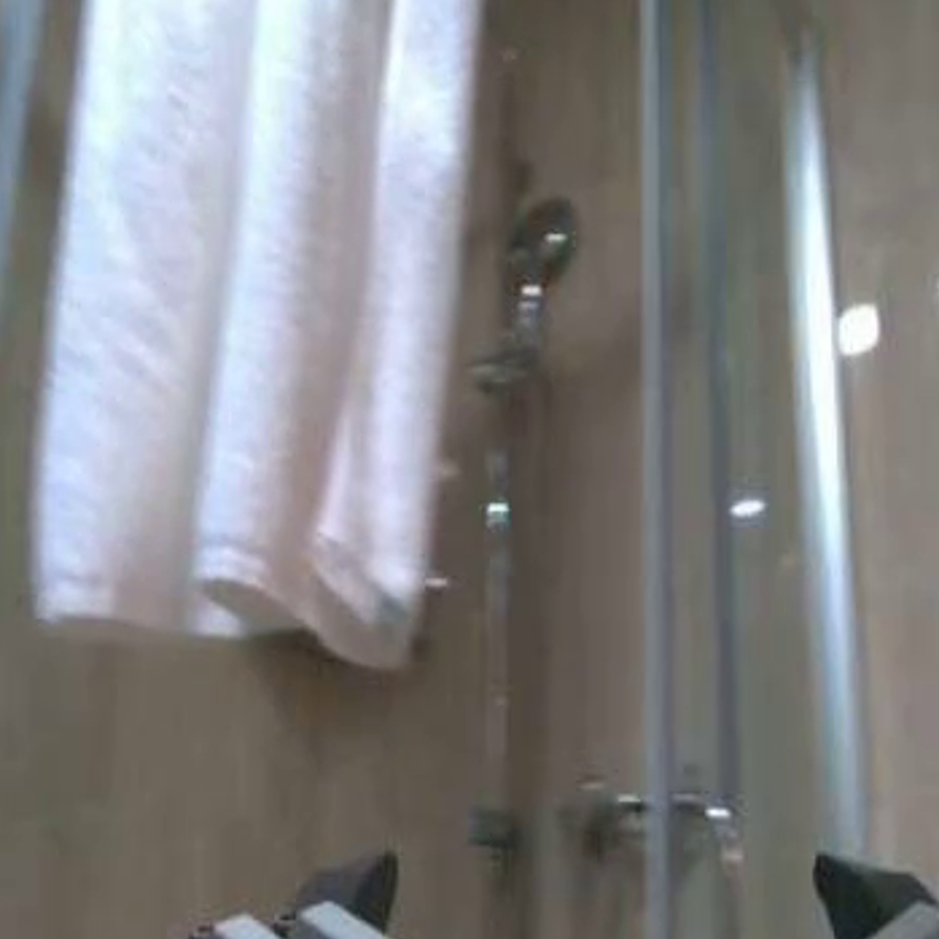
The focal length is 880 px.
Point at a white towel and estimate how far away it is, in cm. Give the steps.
Pixel: (270, 146)
Endpoints: (61, 264), (455, 300)
Apparent size = √((455 - 61)² + (300 - 264)²) = 396 px
True size ≈ 21.3 cm
Depth = focal length × true size / apparent size = 880 × 21.3 / 396 = 47.3 cm
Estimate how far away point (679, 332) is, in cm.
75.0
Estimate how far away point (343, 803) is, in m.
1.399
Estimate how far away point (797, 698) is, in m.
1.044
